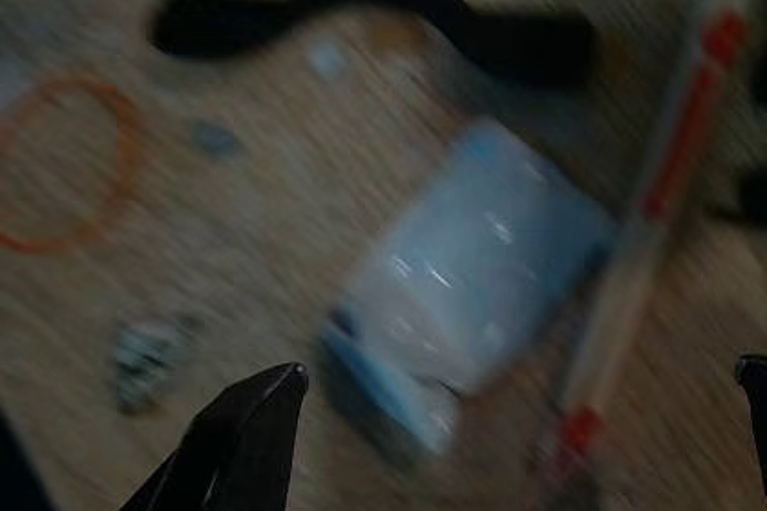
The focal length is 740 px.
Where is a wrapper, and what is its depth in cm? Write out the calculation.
Position in the image: (472, 276)
Edge pixels: (351, 415), (556, 168)
Apparent span = √((556 − 351)² + (415 − 168)²) = 321 px
Physical span ≈ 6.9 cm
Distance from the camera = focal length × physical span / apparent span = 740 × 6.9 / 321 = 15.9 cm
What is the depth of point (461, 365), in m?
0.15
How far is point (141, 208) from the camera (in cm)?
17.5
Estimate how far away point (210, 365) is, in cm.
16.6
